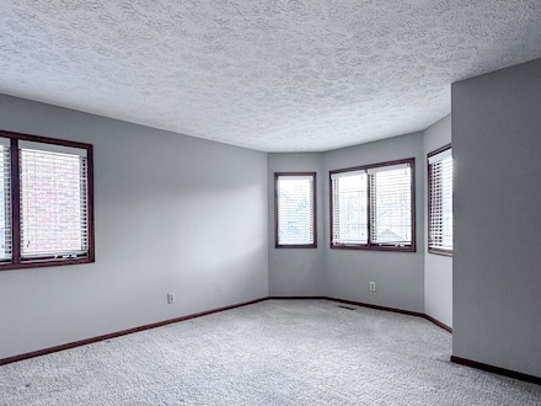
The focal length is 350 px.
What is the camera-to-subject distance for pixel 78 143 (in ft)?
12.0

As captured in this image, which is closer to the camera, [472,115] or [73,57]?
[73,57]

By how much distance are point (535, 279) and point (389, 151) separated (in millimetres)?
2721

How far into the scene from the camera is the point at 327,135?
4789 mm

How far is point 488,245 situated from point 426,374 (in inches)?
47.0

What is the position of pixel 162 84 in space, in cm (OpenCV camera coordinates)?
(-93, -101, 303)

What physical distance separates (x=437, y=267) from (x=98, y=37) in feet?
13.4

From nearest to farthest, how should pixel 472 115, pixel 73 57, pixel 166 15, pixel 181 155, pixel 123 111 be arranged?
1. pixel 166 15
2. pixel 73 57
3. pixel 472 115
4. pixel 123 111
5. pixel 181 155

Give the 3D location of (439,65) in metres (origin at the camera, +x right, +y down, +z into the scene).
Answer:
(1.31, -1.06, 2.81)

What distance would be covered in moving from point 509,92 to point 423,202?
193 centimetres

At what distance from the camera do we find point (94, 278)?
12.0 feet

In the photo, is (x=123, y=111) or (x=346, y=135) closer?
(x=123, y=111)

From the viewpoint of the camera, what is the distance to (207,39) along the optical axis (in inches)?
92.0

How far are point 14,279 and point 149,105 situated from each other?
6.91 ft

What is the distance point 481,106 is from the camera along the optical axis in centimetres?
305

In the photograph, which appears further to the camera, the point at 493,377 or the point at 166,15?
the point at 493,377

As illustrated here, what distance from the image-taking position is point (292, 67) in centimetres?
276

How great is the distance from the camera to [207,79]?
9.69 feet

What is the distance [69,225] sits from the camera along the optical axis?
3570 mm

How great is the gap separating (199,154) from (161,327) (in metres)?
2.33

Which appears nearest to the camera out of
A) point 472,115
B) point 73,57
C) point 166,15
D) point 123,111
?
point 166,15

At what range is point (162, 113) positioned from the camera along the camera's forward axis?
12.5ft

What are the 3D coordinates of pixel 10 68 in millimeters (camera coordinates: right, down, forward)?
(-1985, -1016, 2671)
